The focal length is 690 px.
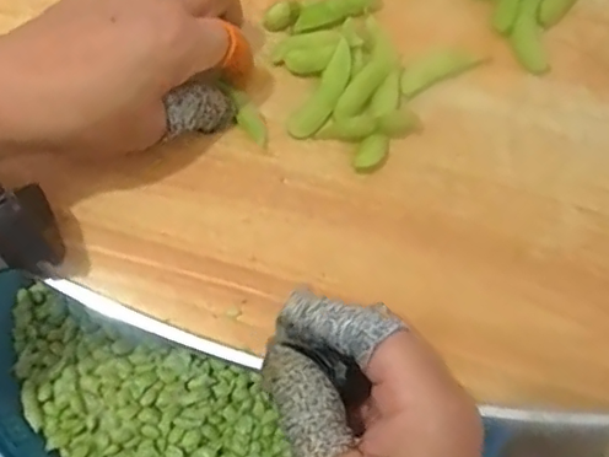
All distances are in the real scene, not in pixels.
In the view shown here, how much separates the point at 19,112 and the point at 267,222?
0.401 ft

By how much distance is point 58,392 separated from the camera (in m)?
0.478

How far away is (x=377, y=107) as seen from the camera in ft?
1.122

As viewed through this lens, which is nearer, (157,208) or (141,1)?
(141,1)

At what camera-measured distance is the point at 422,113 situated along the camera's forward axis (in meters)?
0.348

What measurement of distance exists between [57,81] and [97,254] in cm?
9.0

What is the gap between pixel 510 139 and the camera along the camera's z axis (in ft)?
1.147

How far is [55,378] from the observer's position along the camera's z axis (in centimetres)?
48.2

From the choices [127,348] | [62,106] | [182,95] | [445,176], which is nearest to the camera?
[62,106]

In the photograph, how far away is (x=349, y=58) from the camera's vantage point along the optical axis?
34.1 centimetres

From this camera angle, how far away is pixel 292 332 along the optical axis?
259mm

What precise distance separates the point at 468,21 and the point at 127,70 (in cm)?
18.9

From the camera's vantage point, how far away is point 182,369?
51.2 cm

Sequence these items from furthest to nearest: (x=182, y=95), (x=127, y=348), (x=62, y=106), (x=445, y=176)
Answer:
1. (x=127, y=348)
2. (x=445, y=176)
3. (x=182, y=95)
4. (x=62, y=106)

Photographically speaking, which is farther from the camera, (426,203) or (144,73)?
(426,203)

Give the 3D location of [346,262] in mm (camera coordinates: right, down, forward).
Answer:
(20, 16, 324)

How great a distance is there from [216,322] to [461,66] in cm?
18.0

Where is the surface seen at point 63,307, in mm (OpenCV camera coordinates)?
(-185, 61, 522)

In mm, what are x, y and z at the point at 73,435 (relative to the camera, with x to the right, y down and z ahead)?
(-158, 141, 468)

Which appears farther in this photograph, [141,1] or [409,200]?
[409,200]

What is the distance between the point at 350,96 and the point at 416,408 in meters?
0.169

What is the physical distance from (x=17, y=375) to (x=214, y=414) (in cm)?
14.3

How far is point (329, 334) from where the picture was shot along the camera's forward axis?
250 millimetres
